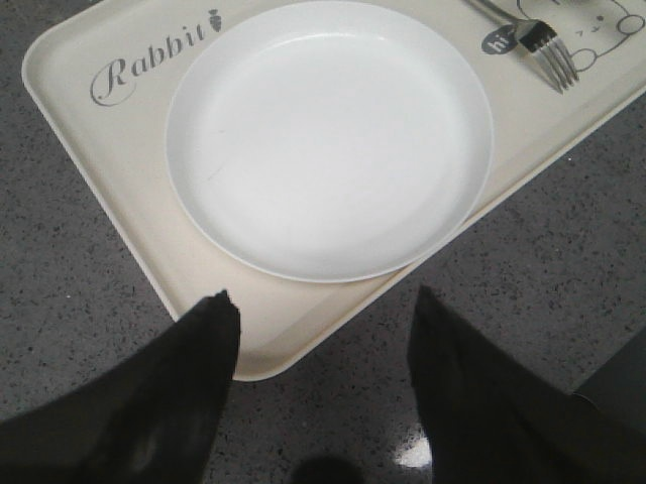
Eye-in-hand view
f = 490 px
> Work out how much farther point (463, 55) lies from the camera than point (237, 440) does.
[A] 8 centimeters [B] 5 centimeters
[A] 8 centimeters
> Work out how much farther point (241, 135) lies from the camera than point (517, 285) does.
[A] 7 centimeters [B] 4 centimeters [C] 2 centimeters [D] 1 centimeter
[B] 4 centimeters
> Next: point (321, 288) or point (229, 107), which is closer to the camera?
[A] point (321, 288) [B] point (229, 107)
[A] point (321, 288)
> Camera-to-point (180, 139) range?
[A] 29 centimeters [B] 14 centimeters
[A] 29 centimeters
> Based on this photo, what's the distance between point (229, 107) and point (517, 285)?
[A] 43 centimeters [B] 20 centimeters
[B] 20 centimeters
> how far apart point (463, 55) and point (241, 135)
[A] 5 centimeters [B] 15 centimeters [C] 9 centimeters
[B] 15 centimeters
